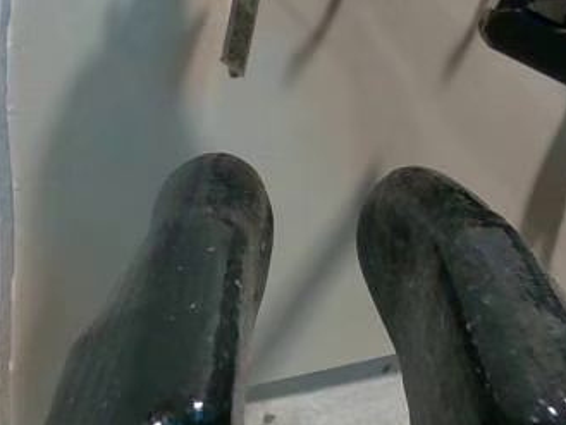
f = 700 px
Of the spot at (14, 47) and the spot at (401, 332), which is a longer way from the camera? Answer in JSON. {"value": "spot at (14, 47)"}
what is distance of the spot at (477, 360) to the camera
I need it in centimetres. Roughly is fine. Answer in JSON. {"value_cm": 6}
I want to know how far the spot at (176, 35) is from the camera. I need it in centimetres. Roughly is fine. Answer in JSON. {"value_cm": 20}
how far away is the spot at (498, 315) from the camera in this shot
I need it in centimetres. Roughly is fine. Answer in JSON. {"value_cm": 7}
Estimate the distance from the camera to the spot at (293, 391). I need it in centimetres. Roughly is fine. Answer in JSON. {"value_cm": 28}
